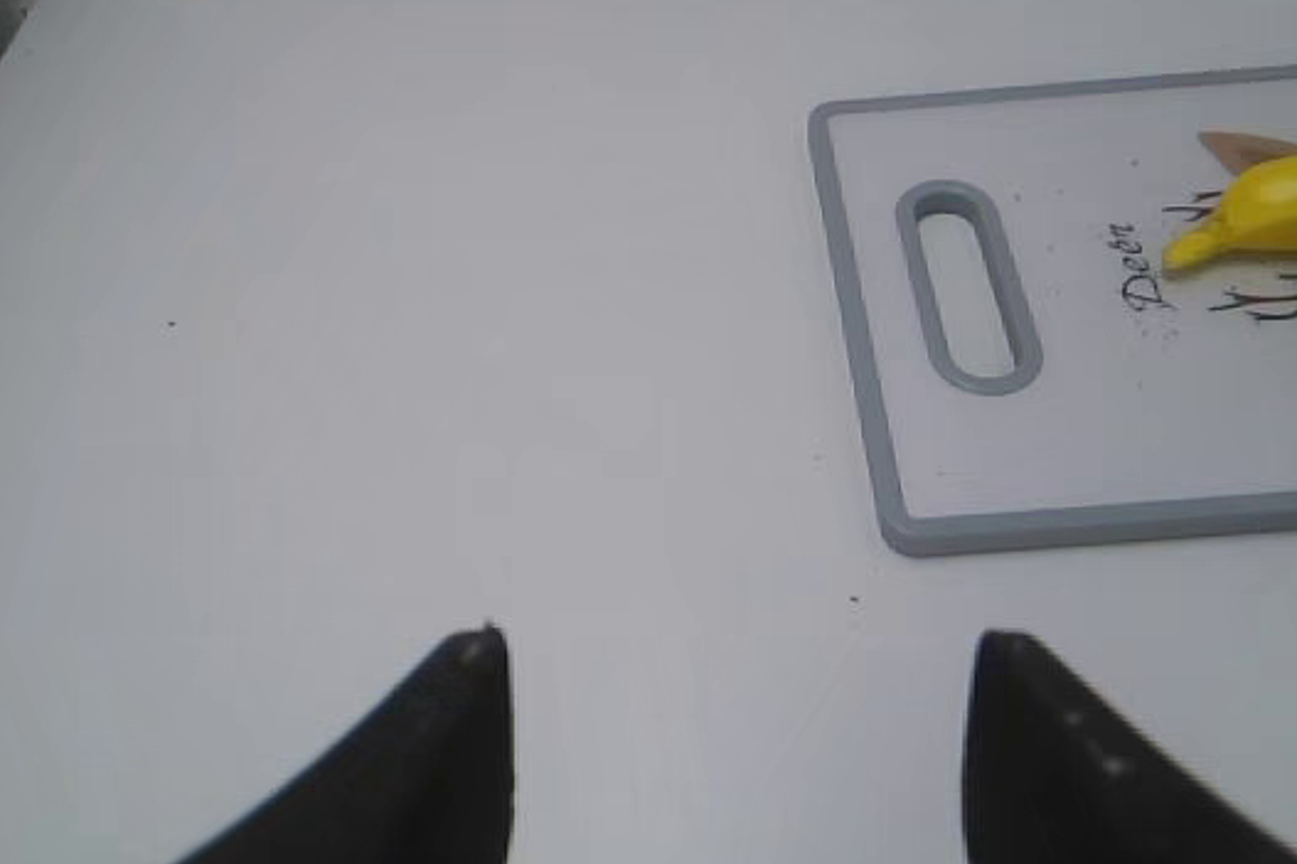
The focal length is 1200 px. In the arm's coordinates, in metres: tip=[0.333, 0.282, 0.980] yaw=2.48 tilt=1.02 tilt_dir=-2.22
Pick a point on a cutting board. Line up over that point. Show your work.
Cutting board: pixel (1061, 395)
Where the gripper would land: below the picture
Gap right in the picture ≈ 0.112 m
Gap up in the picture ≈ 0.217 m
Picture right, in the arm's axes = (cos(yaw), sin(yaw)) = (cos(2.48), sin(2.48)) = (-0.789, 0.614)
Picture up, in the arm's axes = (-sin(yaw), cos(yaw)) = (-0.614, -0.789)
Move = gap right · picture right + gap up · picture up = 0.112 · (-0.789, 0.614) + 0.217 · (-0.614, -0.789) = (-0.222, -0.102) m
Goal = tip + move = (0.333, 0.282) + (-0.222, -0.102) = (0.111, 0.180) m
Distance to move = √((-0.222)² + (-0.102)²) = 0.244 m
Lined up before moving (within 0.02 m)? 0.244 ≥ 0.02, so no
